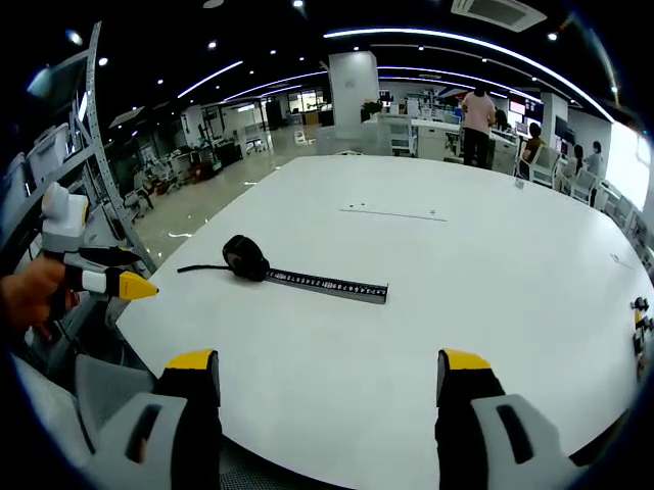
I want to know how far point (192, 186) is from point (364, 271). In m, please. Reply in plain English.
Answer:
My estimate is 5.02 m.
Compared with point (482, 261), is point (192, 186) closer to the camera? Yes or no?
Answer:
no
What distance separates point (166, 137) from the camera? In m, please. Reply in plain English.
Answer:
The camera is 4.11 m from point (166, 137).
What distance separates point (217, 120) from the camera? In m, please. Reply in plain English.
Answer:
It's about 4.66 m away.
